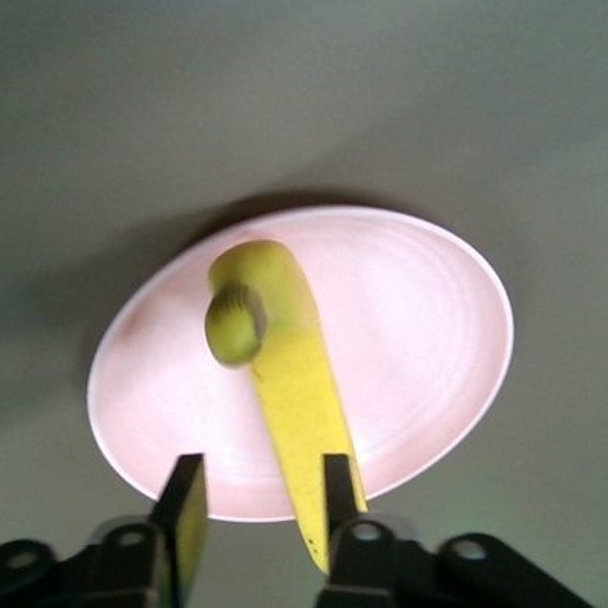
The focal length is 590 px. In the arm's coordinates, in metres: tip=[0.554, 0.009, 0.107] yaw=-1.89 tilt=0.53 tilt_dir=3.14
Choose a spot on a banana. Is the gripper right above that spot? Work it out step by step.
Banana: pixel (285, 377)
Going straight down, the gripper lands at: (244, 371)
Offset right in the picture ≈ 0.016 m
Offset up in the picture ≈ -0.024 m
Picture right, in the arm's axes = (cos(yaw), sin(yaw)) = (cos(-1.89), sin(-1.89)) = (-0.314, -0.949)
Picture up, in the arm's axes = (-sin(yaw), cos(yaw)) = (0.949, -0.314)
Move = offset right × picture right + offset up × picture up = 0.016 × (-0.314, -0.949) + (-0.024) × (0.949, -0.314) = (-0.028, -0.008) m
Goal = tip + move = (0.554, 0.009) + (-0.028, -0.008) = (0.526, 0.001) m
Length of the move = √((-0.028)² + (-0.008)²) = 0.029 m
Lined up (within 0.02 m)? 0.029 ≥ 0.02, so no
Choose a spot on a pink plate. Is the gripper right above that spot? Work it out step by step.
Pink plate: pixel (421, 331)
Going straight down, the gripper lands at: (244, 371)
Offset right in the picture ≈ 0.089 m
Offset up in the picture ≈ -0.045 m (measured in the arm's xy plane; from this camera angle, the point appears above the landing spot)
Picture right, in the arm's axes = (cos(yaw), sin(yaw)) = (cos(-1.89), sin(-1.89)) = (-0.314, -0.949)
Picture up, in the arm's axes = (-sin(yaw), cos(yaw)) = (0.949, -0.314)
Move = offset right × picture right + offset up × picture up = 0.089 × (-0.314, -0.949) + (-0.045) × (0.949, -0.314) = (-0.071, -0.070) m
Goal = tip + move = (0.554, 0.009) + (-0.071, -0.070) = (0.483, -0.061) m
Length of the move = √((-0.071)² + (-0.070)²) = 0.100 m
Lined up (within 0.02 m)? 0.100 ≥ 0.02, so no
